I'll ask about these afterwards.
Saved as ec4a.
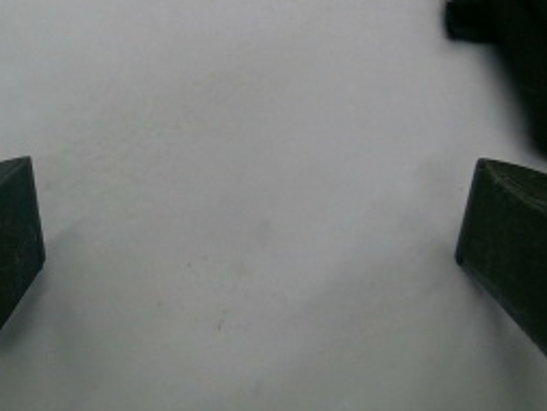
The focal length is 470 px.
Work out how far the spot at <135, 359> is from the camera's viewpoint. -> Approximately 9.2 cm.
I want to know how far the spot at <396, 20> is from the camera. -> 13.8 cm or so.
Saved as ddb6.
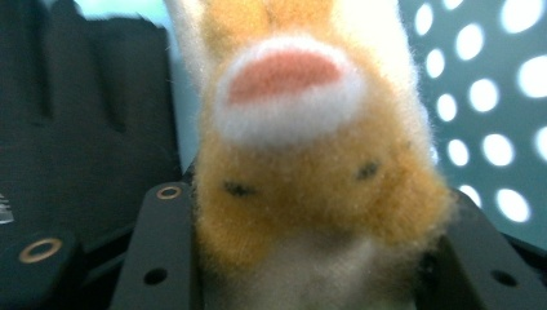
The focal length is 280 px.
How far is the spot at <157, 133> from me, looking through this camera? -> Approximately 10.4 cm.
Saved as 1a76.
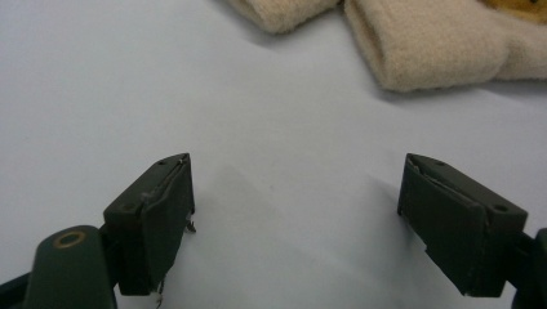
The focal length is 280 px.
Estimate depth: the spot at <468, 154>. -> Roughly 12.1 cm from the viewpoint.
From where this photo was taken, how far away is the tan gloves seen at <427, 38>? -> The camera is 12.0 cm from the tan gloves seen at <427, 38>.
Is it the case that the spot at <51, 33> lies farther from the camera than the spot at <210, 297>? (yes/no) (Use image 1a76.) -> Yes
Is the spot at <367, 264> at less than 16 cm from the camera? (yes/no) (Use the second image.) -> Yes
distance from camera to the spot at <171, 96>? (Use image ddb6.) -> 10.3 cm.
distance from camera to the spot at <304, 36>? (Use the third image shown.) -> 15.3 cm, roughly.
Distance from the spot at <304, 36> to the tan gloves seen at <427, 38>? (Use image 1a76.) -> Just about 6.1 cm.
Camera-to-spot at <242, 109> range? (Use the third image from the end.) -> It's 12.1 cm away.
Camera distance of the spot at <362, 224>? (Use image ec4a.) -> The spot at <362, 224> sits about 10.9 cm away.
